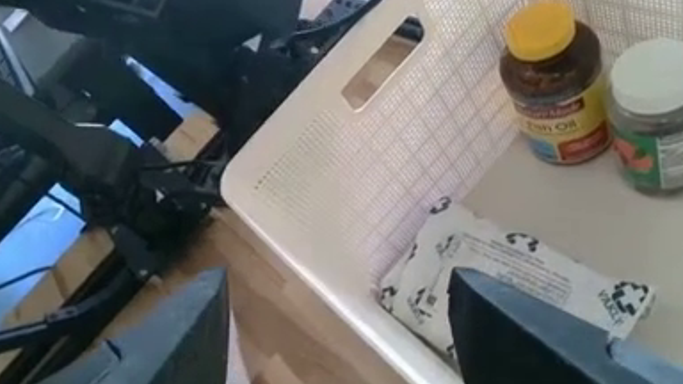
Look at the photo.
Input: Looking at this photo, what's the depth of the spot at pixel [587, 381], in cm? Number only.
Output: 6.8
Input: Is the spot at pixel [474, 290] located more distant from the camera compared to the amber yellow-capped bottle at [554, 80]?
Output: No
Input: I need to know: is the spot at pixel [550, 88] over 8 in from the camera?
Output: Yes
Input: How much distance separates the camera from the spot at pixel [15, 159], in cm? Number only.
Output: 85.6
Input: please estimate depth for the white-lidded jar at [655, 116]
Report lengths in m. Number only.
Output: 0.385
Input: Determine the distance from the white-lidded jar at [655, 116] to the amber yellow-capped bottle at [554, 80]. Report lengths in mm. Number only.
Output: 73
